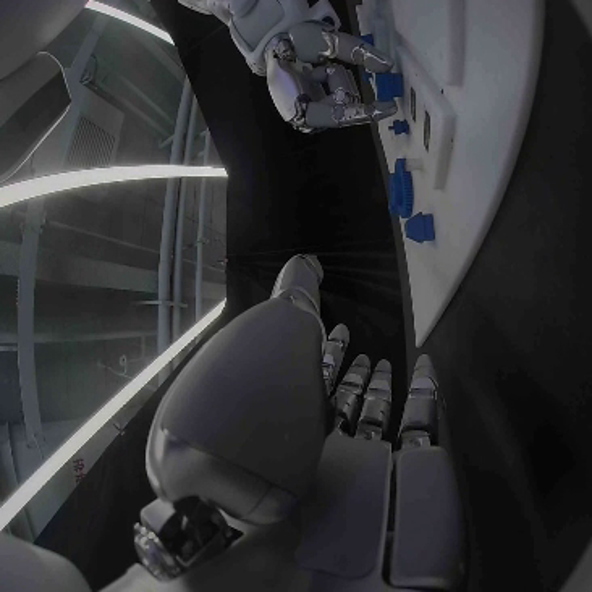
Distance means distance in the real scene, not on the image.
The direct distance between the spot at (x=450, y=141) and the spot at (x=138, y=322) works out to 2.62 m.
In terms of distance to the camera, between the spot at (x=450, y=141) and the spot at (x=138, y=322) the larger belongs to the spot at (x=138, y=322).
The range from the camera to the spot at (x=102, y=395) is 1.61 m.
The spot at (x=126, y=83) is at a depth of 1.65 m.
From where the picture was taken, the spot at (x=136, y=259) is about 1.94 m away.
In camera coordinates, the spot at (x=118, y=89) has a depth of 1.58 m.
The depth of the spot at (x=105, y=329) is 1.66 m.
